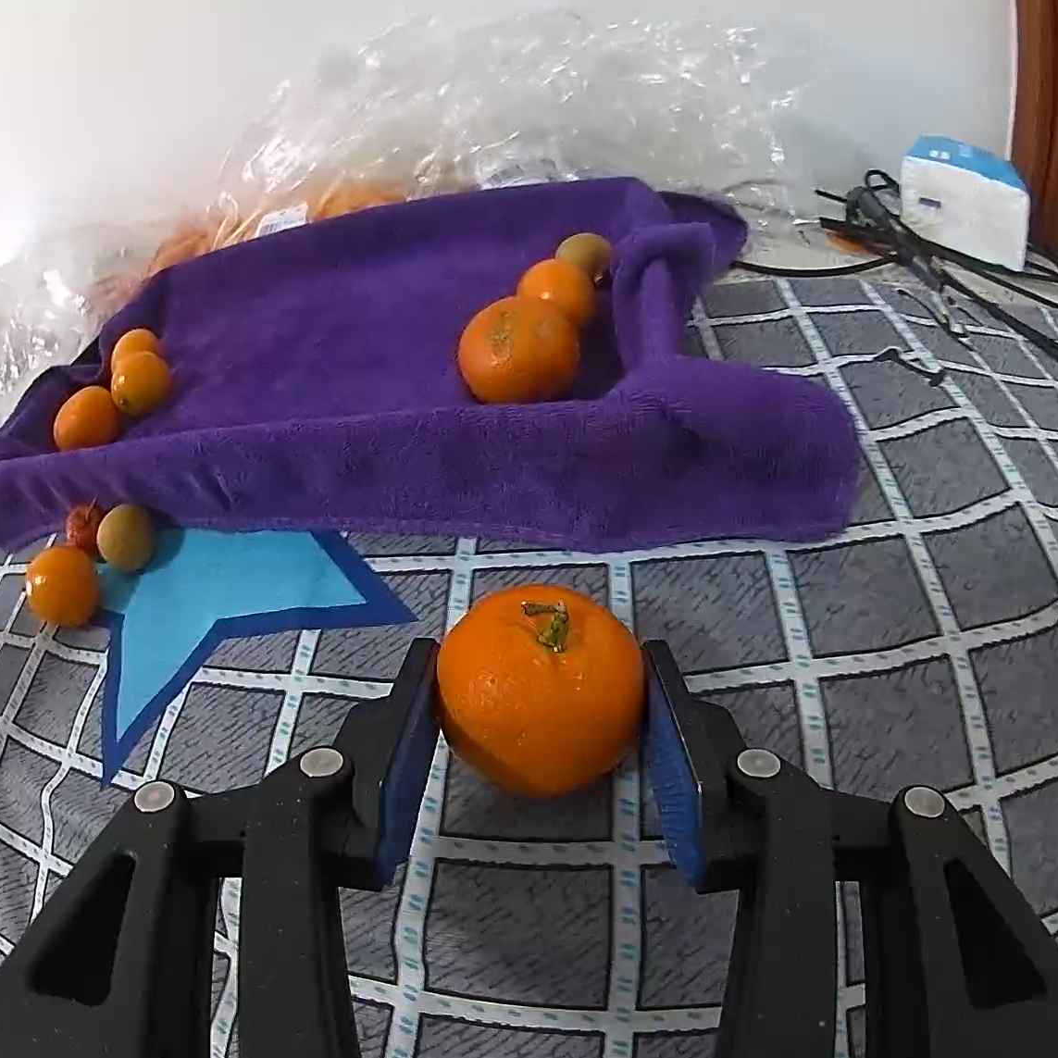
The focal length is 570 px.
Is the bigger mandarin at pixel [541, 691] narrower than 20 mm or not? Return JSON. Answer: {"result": false}
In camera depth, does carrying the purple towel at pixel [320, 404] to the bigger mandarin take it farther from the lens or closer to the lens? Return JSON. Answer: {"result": "closer"}
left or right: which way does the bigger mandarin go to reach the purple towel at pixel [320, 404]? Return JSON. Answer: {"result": "left"}
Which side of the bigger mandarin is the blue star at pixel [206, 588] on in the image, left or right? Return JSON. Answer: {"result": "left"}
